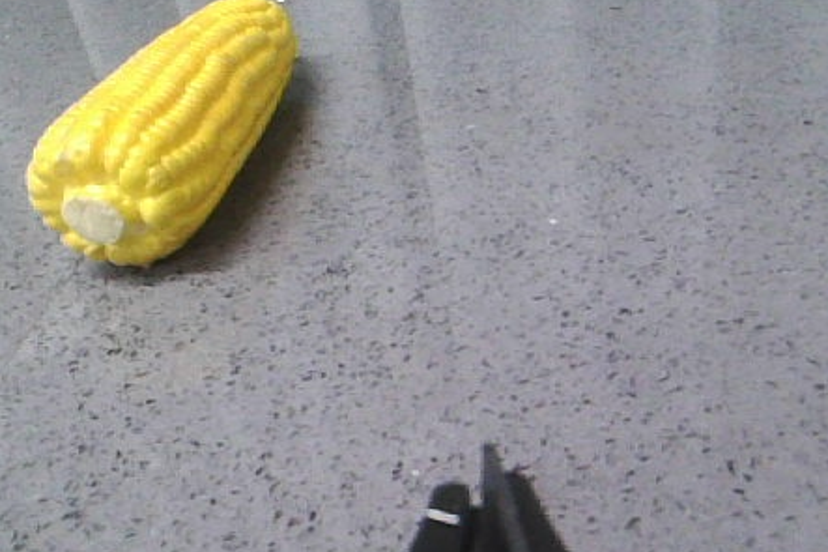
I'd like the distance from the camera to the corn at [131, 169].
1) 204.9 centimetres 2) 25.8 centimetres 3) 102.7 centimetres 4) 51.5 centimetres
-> 2) 25.8 centimetres
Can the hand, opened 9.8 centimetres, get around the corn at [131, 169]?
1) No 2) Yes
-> 2) Yes
